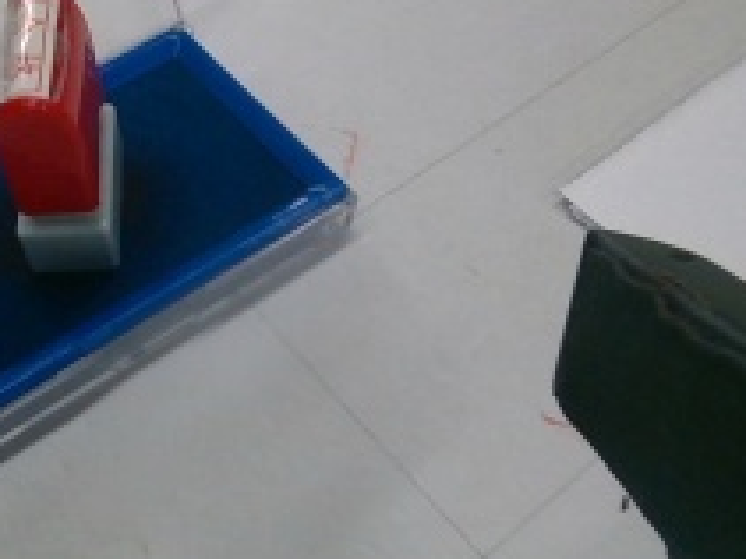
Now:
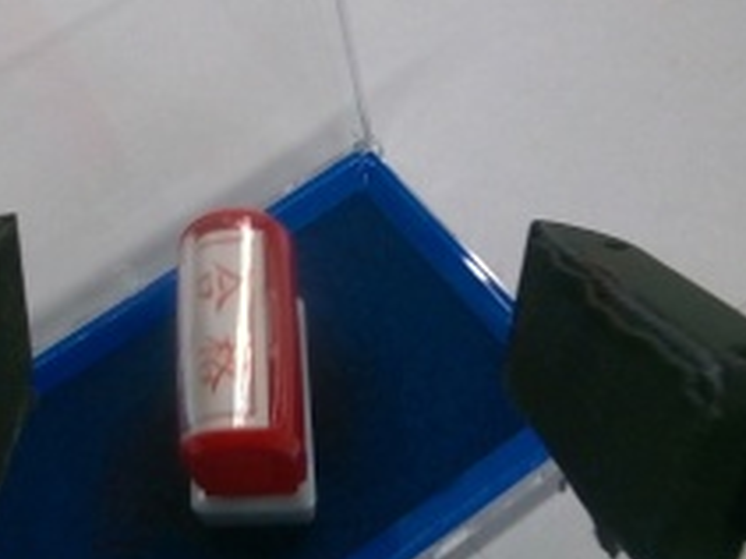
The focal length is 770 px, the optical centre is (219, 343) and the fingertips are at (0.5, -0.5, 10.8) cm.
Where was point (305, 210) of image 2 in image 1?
[127, 69]
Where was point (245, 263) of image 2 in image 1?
[46, 14]
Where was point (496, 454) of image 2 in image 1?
[261, 220]
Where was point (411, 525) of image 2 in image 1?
[194, 264]
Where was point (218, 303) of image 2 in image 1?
[22, 35]
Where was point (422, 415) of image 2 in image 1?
[209, 199]
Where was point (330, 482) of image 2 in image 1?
[133, 244]
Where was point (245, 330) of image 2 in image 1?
[39, 48]
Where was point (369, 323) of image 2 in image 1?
[175, 144]
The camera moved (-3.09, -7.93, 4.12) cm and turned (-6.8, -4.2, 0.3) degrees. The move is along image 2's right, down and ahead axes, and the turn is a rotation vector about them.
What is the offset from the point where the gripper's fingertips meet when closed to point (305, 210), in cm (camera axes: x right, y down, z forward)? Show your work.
Match in image 1: (127, 69)
Lens distortion: small
With the camera's turn undone = (127, 69) rotated by (6.8, 4.2, -0.3) degrees = (179, -37)
Shift in y = -37 − 210 = -247 px
Pixels from centre = -37 − 343 = -380 px
Depth = (focal length × move down − pixels from centre × move ahead) ÷ shift = (770 × (-7.93) − (-380) × 4.12) ÷ (-247) = (-6106.1 − (-1565.6)) ÷ (-247) = -4540.5 ÷ (-247) = 18.4 cm
Right of the camera = (x − centre x) × depth ÷ focal length = (305 − 219) × 18.4 ÷ 770 = 2.1 cm
Down from the camera = (y − centre y) × depth ÷ focal length = (210 − 343) × 18.4 ÷ 770 = -3.2 cm
From the fingertips = (right, down, depth) − fingertips = (2.1, -3.2, 18.4) − (0.5, -0.5, 10.8) = (1.6, -2.7, 7.6) cm
Between the fingers? no
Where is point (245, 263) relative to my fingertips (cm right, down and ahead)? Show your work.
Match in image 1: (46, 14)
Lens distortion: small
With the camera's turn undone = (46, 14) rotated by (6.8, 4.2, -0.3) degrees = (94, -94)
Shift in y = -94 − 263 = -357 px
Pixels from centre = -94 − 343 = -437 px
Depth = (focal length × move down − pixels from centre × move ahead) ÷ shift = (770 × (-7.93) − (-437) × 4.12) ÷ (-357) = (-6106.1 − (-1800.44)) ÷ (-357) = -4305.66 ÷ (-357) = 12.1 cm
Right of the camera = (x − centre x) × depth ÷ focal length = (245 − 219) × 12.1 ÷ 770 = 0.4 cm
Down from the camera = (y − centre y) × depth ÷ focal length = (263 − 343) × 12.1 ÷ 770 = -1.3 cm
From the fingertips = (right, down, depth) − fingertips = (0.4, -1.3, 12.1) − (0.5, -0.5, 10.8) = (-0.1, -0.8, 1.3) cm
Between the fingers? no
